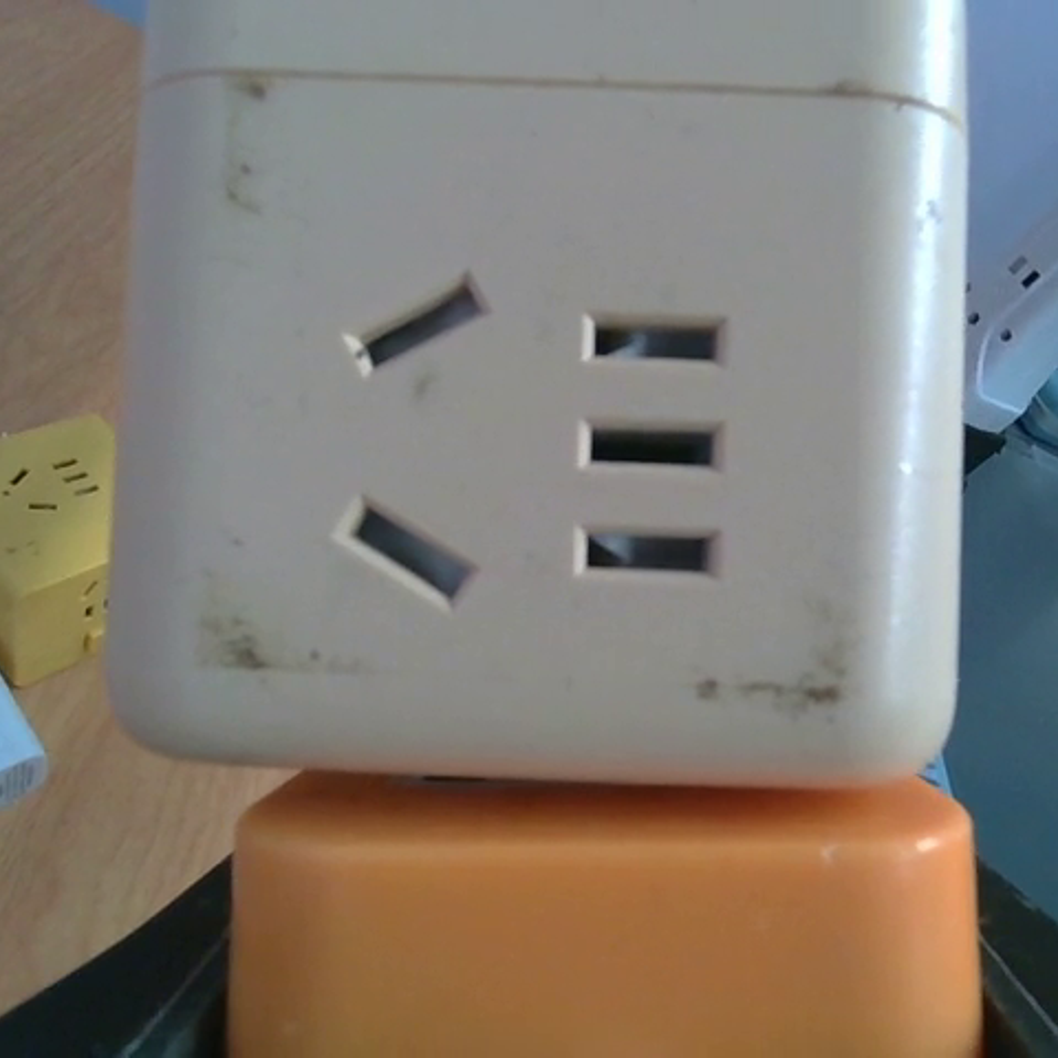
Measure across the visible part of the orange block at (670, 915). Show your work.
Real span ≈ 5.2 cm
Endpoints: (232, 915), (977, 915)
Span in pixels = 977 - 232 = 745 px
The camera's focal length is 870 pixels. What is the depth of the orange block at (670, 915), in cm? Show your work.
Distance from the camera = focal length * real span / span in pixels = 870 * 5.2 / 745 = 6.1 cm
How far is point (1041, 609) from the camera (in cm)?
65.1
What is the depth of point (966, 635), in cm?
58.1
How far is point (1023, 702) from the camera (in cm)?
56.4
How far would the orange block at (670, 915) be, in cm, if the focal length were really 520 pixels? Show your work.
Distance from the camera = focal length * real span / span in pixels = 520 * 5.2 / 745 = 3.6 cm
